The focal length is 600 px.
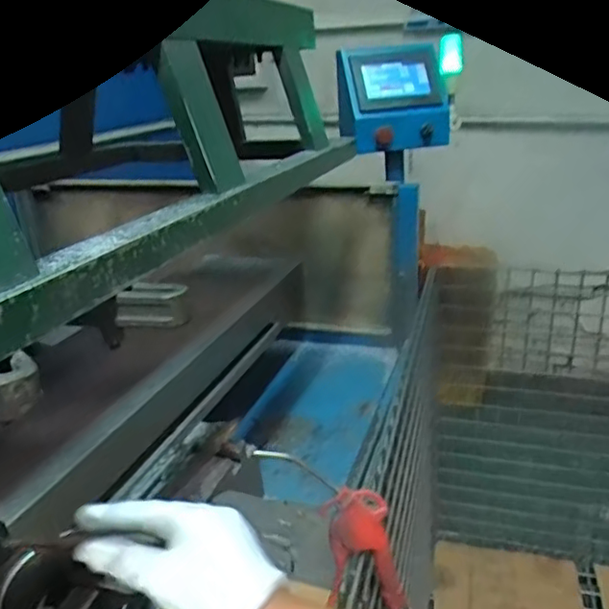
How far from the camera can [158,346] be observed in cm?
98.9

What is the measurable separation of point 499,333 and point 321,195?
55.2cm

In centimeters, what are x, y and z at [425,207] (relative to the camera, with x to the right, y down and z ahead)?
(45.6, -36.5, 228.0)

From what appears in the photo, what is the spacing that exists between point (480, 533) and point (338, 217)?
0.976m

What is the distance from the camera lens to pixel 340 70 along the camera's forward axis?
128.5cm

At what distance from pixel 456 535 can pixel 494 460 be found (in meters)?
0.261

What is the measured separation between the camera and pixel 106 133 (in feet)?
3.790

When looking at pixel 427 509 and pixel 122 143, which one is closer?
pixel 122 143

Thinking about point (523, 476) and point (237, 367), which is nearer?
point (237, 367)

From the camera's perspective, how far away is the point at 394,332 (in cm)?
140.0

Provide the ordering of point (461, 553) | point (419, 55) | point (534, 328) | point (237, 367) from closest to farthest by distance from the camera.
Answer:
1. point (237, 367)
2. point (419, 55)
3. point (534, 328)
4. point (461, 553)

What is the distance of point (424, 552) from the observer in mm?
1449

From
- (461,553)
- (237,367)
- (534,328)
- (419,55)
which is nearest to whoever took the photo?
(237,367)

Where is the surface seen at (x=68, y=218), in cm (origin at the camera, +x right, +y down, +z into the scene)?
(-61.2, -22.3, 156.5)

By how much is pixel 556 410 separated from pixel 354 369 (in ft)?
1.638

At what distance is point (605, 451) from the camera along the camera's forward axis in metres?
1.464

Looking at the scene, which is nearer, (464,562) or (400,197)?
(400,197)

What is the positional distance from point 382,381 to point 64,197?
927 millimetres

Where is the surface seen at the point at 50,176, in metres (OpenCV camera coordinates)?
(-0.472, -0.238, 1.121)

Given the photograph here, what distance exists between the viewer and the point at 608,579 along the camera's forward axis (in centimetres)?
149.9

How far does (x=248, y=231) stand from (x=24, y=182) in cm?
46.9

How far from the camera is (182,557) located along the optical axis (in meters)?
0.376

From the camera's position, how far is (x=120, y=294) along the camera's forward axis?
1.501ft
